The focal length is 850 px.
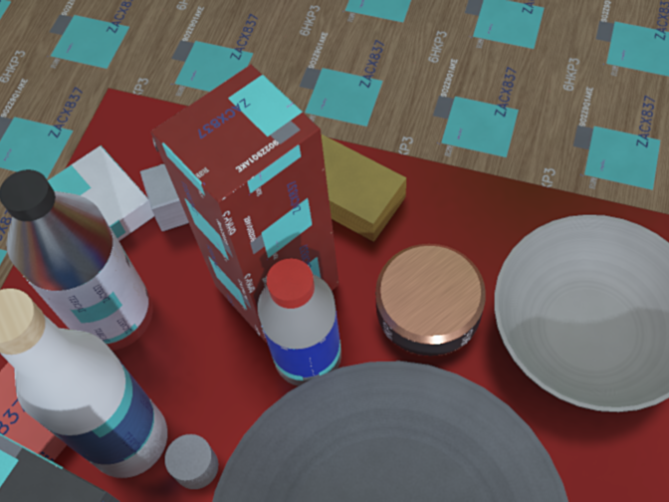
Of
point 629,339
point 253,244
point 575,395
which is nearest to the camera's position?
point 253,244

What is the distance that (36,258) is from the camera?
1.817 ft

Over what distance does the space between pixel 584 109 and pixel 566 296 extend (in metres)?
1.256

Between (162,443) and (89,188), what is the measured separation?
0.227 meters

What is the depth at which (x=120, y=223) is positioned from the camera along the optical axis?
0.709 metres

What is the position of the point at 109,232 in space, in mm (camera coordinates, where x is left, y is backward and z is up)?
(154, -587, 13)

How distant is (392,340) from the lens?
2.162ft

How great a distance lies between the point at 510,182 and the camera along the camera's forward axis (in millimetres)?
730

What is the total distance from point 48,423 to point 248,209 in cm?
17.3

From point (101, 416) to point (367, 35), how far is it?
156.7 cm

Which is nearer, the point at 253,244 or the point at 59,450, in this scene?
the point at 253,244

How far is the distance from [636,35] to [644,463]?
152.8cm

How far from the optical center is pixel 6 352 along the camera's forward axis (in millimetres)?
445

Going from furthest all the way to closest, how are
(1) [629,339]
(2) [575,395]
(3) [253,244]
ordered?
(1) [629,339], (2) [575,395], (3) [253,244]

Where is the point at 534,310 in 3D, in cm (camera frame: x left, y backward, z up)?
(-15.9, -66.6, -4.7)

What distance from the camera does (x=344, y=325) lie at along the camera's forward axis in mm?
676

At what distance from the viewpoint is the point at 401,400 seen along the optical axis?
2.074 feet

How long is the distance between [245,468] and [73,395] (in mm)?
162

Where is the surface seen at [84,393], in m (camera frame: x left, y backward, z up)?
(0.146, -0.501, -0.083)

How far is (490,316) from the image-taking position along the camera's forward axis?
67.3cm

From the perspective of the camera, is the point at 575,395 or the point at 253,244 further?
the point at 575,395

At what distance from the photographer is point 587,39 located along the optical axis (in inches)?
75.38
